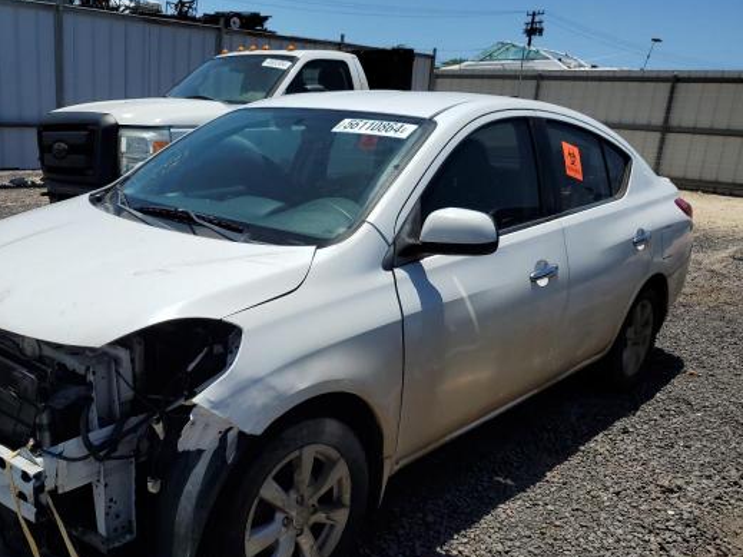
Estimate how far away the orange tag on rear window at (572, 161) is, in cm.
406.6
